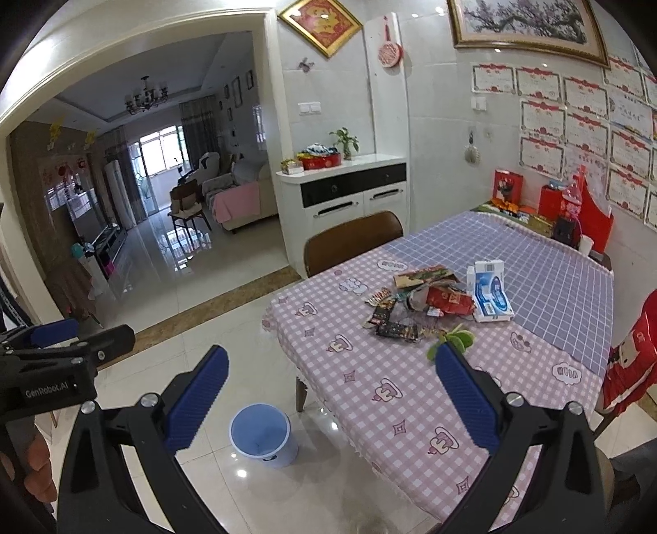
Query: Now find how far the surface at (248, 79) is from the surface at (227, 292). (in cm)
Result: 312.1 centimetres
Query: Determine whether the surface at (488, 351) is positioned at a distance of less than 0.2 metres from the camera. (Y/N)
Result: N
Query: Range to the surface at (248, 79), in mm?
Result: 2750 millimetres
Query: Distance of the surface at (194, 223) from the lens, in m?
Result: 3.523 metres
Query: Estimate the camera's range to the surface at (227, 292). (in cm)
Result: 200.3 centimetres
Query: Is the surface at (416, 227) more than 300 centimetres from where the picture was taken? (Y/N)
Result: N
